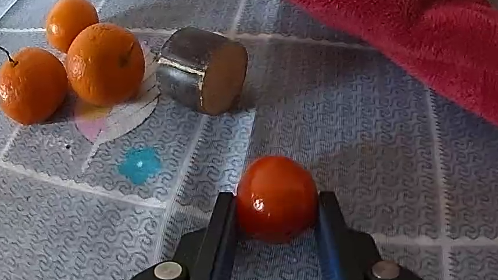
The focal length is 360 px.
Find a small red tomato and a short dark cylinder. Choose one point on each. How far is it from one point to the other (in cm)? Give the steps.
Small red tomato: pixel (276, 196), depth ≈ 10.7 cm
Short dark cylinder: pixel (201, 76), depth ≈ 13.6 cm
Difference across the image ≈ 4.9 cm
Depth difference = 13.6 - 10.7 = 2.9 cm
Distance = √(difference across the image² + depth difference²) = √(4.9² + 2.9²) = 5.7 cm
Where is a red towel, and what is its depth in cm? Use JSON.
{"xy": [486, 50], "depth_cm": 12.8}
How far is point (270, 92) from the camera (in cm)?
16.9
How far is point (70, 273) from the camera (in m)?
0.11
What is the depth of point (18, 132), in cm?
15.6
